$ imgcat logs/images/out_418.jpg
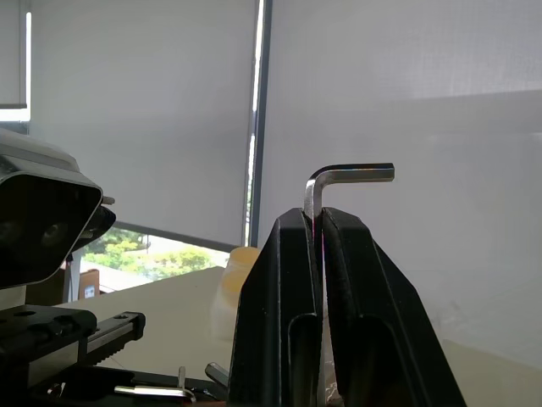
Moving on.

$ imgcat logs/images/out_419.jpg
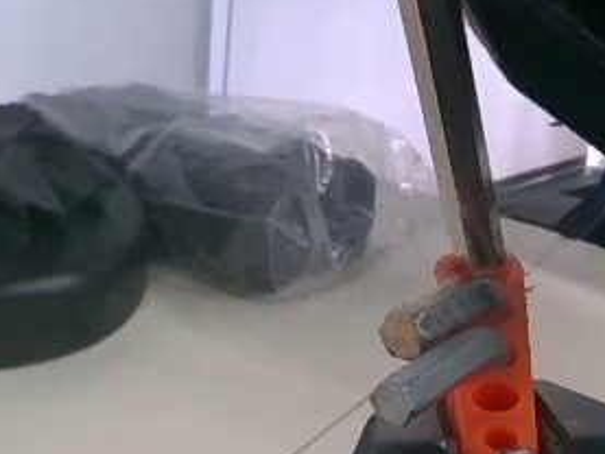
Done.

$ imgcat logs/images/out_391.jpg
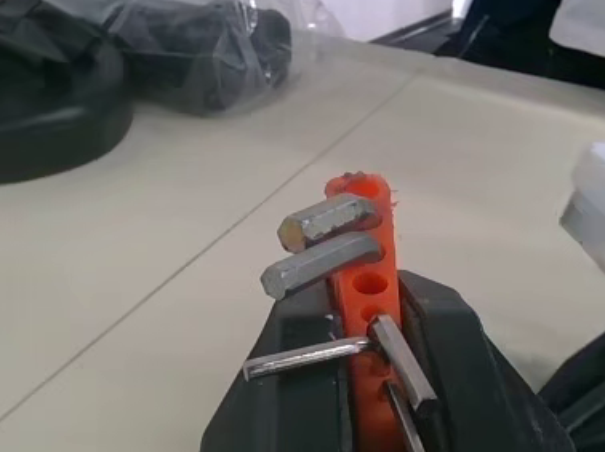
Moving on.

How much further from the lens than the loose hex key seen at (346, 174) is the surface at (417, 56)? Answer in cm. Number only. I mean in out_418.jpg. 54.6
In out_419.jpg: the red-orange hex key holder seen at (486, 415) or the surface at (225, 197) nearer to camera red-orange hex key holder seen at (486, 415)
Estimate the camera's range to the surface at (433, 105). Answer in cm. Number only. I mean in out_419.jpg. 7.6
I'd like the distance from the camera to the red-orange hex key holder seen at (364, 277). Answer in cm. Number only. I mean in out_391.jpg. 8.7
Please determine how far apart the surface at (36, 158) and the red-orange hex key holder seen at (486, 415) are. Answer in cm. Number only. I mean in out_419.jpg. 44.5
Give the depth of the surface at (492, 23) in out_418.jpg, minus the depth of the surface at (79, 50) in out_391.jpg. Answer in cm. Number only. 10.4
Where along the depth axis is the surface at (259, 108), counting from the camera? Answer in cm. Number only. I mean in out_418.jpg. 86.7
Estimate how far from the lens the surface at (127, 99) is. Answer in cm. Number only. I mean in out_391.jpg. 49.2
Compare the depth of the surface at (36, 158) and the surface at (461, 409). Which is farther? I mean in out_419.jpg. surface at (36, 158)
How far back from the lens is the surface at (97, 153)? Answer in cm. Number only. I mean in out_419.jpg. 55.6
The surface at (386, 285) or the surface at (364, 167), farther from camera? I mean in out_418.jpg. surface at (364, 167)
